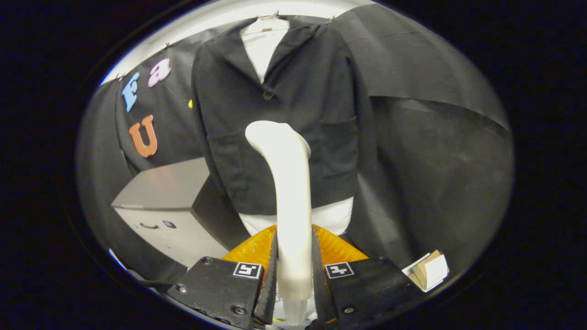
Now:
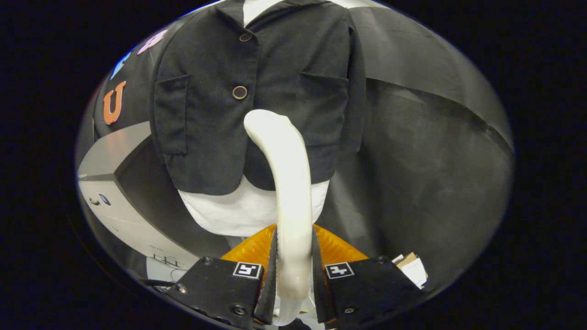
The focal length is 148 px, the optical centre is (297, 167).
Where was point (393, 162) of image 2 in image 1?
[412, 171]
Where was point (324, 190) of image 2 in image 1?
[350, 204]
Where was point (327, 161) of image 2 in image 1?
[349, 184]
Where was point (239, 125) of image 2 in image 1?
hidden
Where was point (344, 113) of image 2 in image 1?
[357, 145]
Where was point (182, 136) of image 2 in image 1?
[242, 178]
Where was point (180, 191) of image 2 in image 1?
[241, 214]
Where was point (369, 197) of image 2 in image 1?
[397, 203]
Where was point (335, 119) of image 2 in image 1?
[351, 152]
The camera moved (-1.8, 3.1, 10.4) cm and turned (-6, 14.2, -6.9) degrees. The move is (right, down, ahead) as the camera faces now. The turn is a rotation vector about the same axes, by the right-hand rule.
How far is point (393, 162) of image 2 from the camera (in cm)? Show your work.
In image 1: (412, 171)
Lens distortion: too large to triangulate
Depth by eye ≈ 46.5 cm
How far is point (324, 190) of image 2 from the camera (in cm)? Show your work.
In image 1: (350, 204)
Lens distortion: too large to triangulate
Depth by eye ≈ 32.1 cm
